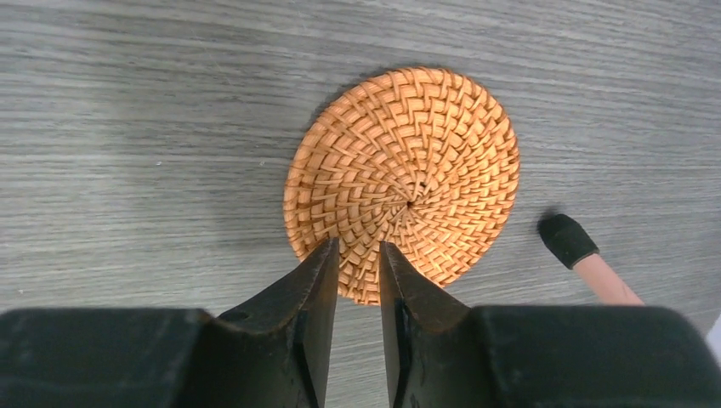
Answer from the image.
Measured from the camera, the point at (684, 83) is 192 millimeters away.
Measured from the camera, the point at (67, 119) is 110 millimeters away.
From the viewpoint of this photo, the point at (633, 58) is 174 millimeters away.
From the lens, the point at (363, 22) is about 127 millimeters away.
Relative to the camera, the point at (388, 162) sits at a depth of 145 millimeters.
